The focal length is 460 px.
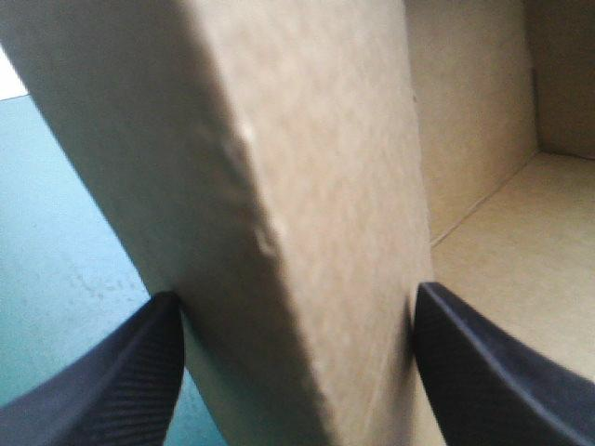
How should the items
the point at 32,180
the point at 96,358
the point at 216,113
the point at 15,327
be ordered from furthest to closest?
the point at 32,180 → the point at 15,327 → the point at 96,358 → the point at 216,113

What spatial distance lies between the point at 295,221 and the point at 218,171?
0.015 m

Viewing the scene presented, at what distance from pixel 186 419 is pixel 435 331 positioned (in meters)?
0.343

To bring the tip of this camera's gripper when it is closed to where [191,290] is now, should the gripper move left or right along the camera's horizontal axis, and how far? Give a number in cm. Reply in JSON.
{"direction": "left", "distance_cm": 2.4}

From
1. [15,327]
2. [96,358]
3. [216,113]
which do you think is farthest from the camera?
[15,327]

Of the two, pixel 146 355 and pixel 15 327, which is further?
pixel 15 327

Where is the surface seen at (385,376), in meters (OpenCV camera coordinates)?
(0.022, 0.043, 0.112)

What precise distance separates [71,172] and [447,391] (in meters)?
0.491

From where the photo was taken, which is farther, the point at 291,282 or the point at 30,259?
the point at 30,259

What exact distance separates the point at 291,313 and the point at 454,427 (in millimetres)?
48

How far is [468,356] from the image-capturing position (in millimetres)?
88

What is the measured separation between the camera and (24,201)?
1.535 ft

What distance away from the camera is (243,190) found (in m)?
0.069

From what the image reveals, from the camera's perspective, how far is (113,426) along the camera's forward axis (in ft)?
0.251

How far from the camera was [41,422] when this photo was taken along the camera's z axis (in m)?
0.065

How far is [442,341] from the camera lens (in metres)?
0.100

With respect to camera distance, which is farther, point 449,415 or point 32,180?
point 32,180

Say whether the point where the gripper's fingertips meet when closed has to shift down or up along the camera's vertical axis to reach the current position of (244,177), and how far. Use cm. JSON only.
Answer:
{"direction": "up", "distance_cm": 3.5}

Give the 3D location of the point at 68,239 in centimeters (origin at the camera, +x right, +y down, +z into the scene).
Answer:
(-22.1, 3.8, 45.4)

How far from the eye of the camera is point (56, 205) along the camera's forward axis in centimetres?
47.2

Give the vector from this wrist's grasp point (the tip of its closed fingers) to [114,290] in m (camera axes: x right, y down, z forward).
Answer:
(-0.170, 0.053, 0.315)

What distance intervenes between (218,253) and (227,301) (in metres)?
0.014

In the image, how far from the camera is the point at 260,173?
68mm

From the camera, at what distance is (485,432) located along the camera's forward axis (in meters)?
0.081

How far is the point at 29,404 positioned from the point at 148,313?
33 millimetres

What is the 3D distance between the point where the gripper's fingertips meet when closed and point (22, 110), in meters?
0.536

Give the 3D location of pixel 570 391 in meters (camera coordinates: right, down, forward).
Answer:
(0.042, 0.029, 0.070)
